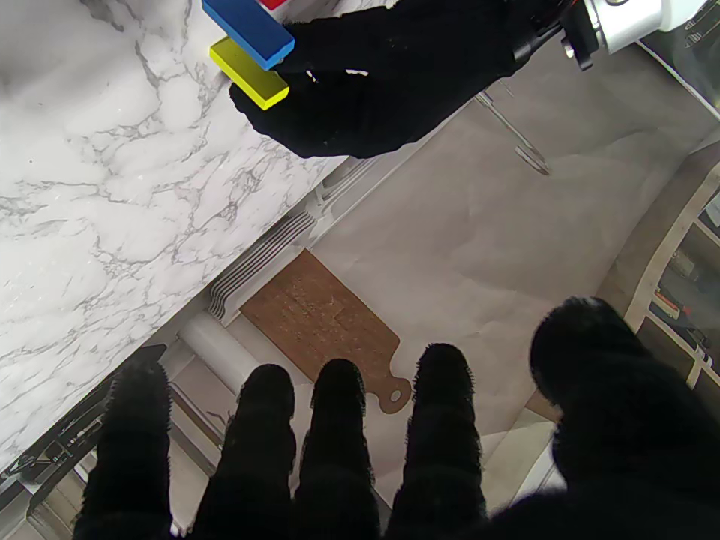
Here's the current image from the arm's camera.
> what depth is the point at <681, 153> at
Give it in mm. Roughly is fine. Digits only.
1027
> Need depth of the point at <52, 509> from the camera. Give it in mm. Roughly is fine. Digits only.
559
> How much distance separates the camera from the point at <512, 256>? Give it in mm. Roughly is fine. Digits only.
831
> Depth of the point at <354, 322> from the viewer? Give it in mm. Roughly is fine. Digits only.
737
> Estimate the camera's range to the point at <429, 321>. Give it in mm. Roughly is fine. Digits only.
760
